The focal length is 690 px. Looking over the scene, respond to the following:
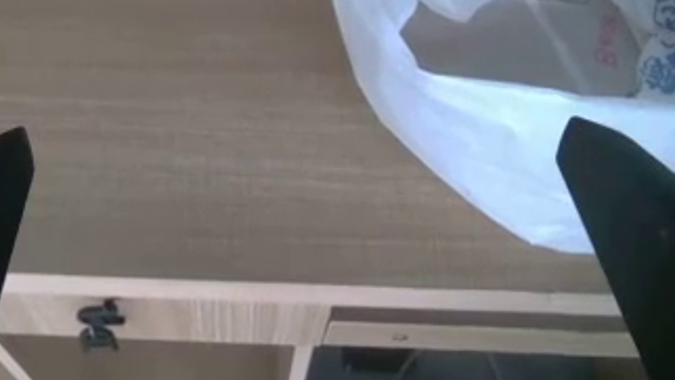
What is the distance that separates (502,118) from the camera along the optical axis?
318 millimetres

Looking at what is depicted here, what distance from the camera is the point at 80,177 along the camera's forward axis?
1.333ft

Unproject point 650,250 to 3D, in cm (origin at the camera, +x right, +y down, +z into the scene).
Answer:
(4.3, 0.9, 10.6)

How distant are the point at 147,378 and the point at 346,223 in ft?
1.997

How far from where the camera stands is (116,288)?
0.382 metres

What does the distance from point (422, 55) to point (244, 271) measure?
20.0 centimetres

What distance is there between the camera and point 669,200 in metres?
0.105

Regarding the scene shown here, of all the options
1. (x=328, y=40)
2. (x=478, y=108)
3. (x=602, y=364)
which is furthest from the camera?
(x=602, y=364)

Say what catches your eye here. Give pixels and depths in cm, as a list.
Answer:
- bag [543, 17]: 53.5 cm

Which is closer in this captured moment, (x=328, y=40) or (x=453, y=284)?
(x=453, y=284)

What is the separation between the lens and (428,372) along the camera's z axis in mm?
1082

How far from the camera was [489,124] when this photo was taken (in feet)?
1.055

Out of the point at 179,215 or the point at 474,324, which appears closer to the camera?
the point at 179,215

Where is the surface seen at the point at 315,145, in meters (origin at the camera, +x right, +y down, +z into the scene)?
(-0.017, -0.027, 0.444)

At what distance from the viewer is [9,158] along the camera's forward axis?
0.355 feet

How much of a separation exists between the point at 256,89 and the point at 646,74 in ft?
0.857

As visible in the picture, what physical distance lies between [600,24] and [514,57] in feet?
0.255

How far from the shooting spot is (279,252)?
0.399m
